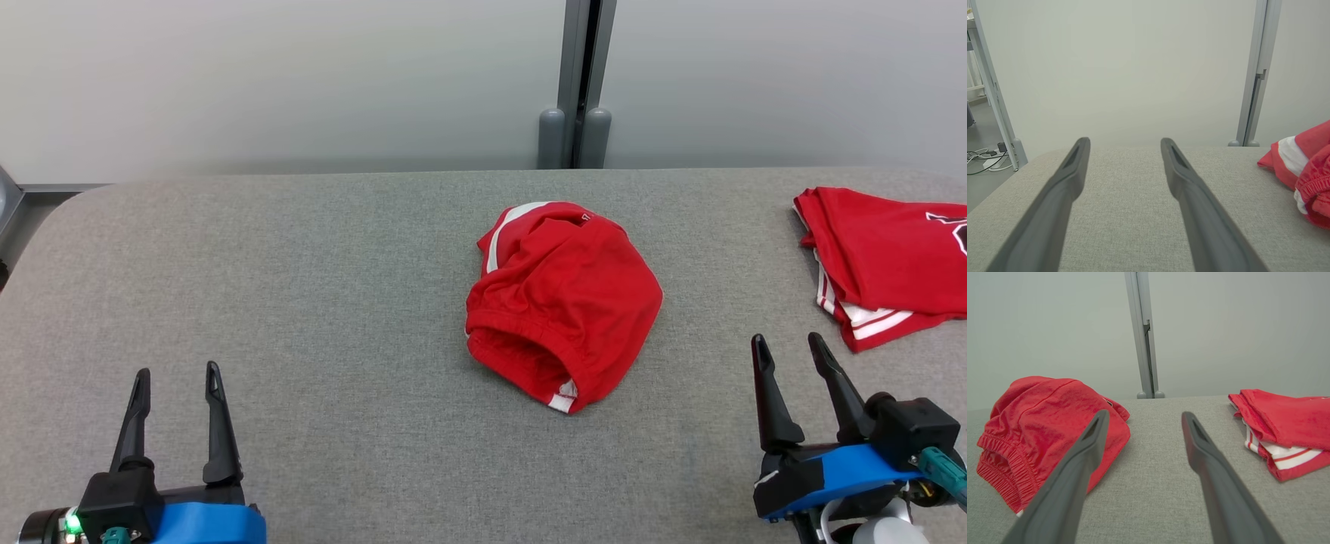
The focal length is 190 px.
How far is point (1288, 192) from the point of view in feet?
0.967

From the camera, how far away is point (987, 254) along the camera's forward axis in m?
0.213

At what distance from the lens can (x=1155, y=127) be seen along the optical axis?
2.442ft

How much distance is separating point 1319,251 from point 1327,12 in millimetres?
692

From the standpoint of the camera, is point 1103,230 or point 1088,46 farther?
point 1088,46

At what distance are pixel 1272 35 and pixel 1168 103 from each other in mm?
382

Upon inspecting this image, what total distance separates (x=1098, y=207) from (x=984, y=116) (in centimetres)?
243.6

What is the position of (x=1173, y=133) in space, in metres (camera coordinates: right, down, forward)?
(0.100, -0.011, 0.748)

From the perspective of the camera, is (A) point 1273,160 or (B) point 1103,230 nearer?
(B) point 1103,230

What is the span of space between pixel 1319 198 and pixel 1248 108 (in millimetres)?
534

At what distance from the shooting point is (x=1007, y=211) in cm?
28.0

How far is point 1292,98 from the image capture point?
2.180 ft

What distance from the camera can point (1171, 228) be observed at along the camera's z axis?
0.244m

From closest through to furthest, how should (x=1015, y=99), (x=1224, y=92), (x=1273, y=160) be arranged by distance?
(x=1273, y=160) < (x=1224, y=92) < (x=1015, y=99)

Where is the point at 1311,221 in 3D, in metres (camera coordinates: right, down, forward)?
(0.196, 0.103, 0.232)

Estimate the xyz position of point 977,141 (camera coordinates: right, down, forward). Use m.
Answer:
(-1.368, 0.047, 1.333)

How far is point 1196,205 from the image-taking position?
6.9 centimetres

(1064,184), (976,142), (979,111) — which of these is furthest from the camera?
(979,111)

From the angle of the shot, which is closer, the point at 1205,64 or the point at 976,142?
the point at 1205,64

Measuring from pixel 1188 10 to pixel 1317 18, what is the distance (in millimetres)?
386

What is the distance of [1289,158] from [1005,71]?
3.076 ft

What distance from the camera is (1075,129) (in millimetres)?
776

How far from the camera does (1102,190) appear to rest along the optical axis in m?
0.315
